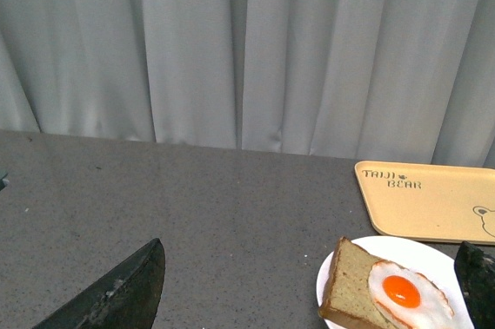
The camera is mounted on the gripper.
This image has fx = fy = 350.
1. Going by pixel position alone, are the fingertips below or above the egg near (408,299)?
above
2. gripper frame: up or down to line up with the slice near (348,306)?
down
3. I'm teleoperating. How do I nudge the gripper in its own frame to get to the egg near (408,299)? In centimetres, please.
right: 13.4cm, then down: 22.4cm, then forward: 18.4cm
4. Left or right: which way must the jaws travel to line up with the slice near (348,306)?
right
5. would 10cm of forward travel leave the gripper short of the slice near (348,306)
yes
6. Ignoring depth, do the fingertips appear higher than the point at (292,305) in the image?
yes
